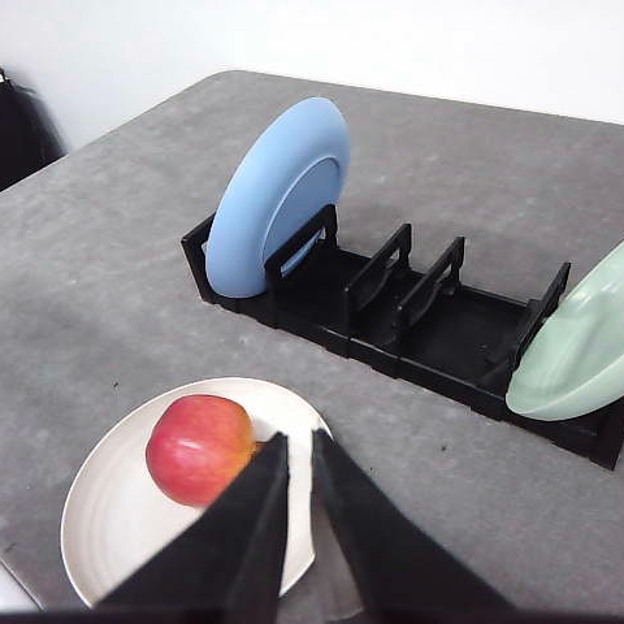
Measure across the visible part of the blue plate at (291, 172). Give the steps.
Physical size: about 18.2 cm
Opposite edges: (209, 279), (340, 114)
Size in the image = sqrt((340 - 209)^2 + (279 - 114)^2) = 211 px
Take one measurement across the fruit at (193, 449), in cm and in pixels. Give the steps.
Physical size: about 7.6 cm
Opposite edges: (160, 487), (236, 403)
Size in the image = sqrt((236 - 160)^2 + (487 - 403)^2) = 113 px
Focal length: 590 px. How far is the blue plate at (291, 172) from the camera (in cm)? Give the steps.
Depth = focal length * physical size / size in the image = 590 * 18.2 / 211 = 50.9 cm
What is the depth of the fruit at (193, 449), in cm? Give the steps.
Depth = focal length * physical size / size in the image = 590 * 7.6 / 113 = 39.7 cm
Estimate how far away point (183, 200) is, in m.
0.770
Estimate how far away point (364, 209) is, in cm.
68.4
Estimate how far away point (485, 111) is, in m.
0.807
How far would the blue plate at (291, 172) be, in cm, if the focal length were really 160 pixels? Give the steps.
Depth = focal length * physical size / size in the image = 160 * 18.2 / 211 = 13.8 cm
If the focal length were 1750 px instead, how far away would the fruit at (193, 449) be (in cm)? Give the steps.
Depth = focal length * physical size / size in the image = 1750 * 7.6 / 113 = 117.7 cm
